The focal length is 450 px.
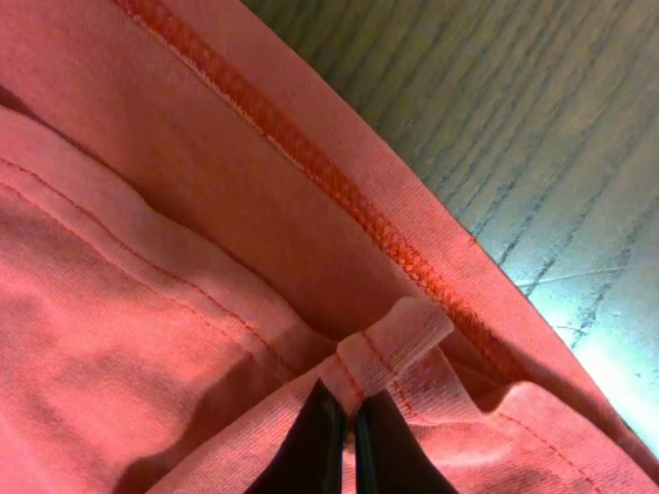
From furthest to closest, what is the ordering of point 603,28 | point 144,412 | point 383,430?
point 144,412, point 603,28, point 383,430

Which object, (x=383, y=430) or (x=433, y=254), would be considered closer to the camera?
(x=383, y=430)

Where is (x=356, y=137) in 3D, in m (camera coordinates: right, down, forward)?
(0.006, -0.024, 0.098)

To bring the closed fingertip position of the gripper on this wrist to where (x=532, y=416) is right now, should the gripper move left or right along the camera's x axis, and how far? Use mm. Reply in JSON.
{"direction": "right", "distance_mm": 47}

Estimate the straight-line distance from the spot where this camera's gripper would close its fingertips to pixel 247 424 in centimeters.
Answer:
3.1

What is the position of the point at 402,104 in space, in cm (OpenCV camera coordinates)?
(1.6, -3.2, 9.8)

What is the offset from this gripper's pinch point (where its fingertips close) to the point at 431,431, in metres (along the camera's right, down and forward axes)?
(0.022, 0.011, 0.015)

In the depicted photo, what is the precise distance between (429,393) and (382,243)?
0.037 meters

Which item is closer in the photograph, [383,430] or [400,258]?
[383,430]

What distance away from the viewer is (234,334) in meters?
0.111

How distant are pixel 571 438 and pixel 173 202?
4.54 inches

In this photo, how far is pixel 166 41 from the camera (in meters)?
0.097

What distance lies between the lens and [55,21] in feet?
0.321

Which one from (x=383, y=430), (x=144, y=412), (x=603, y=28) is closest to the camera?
(x=383, y=430)

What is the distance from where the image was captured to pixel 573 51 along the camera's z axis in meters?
0.092

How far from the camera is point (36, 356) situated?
4.65 inches

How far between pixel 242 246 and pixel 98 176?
0.037 metres

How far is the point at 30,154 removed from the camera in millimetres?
105

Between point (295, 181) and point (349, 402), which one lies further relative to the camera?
point (295, 181)

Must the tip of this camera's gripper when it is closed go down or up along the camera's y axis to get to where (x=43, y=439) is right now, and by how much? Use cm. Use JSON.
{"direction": "down", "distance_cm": 1.9}

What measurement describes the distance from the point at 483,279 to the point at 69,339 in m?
0.105

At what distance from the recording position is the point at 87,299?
111 mm

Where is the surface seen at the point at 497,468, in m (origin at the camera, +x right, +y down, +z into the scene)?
(0.045, 0.059, 0.117)

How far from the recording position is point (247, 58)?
9.6 cm

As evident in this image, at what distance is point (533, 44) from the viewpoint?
9.2 cm

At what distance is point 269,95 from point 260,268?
0.131 feet

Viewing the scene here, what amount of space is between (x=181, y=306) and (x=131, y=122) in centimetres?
4.5
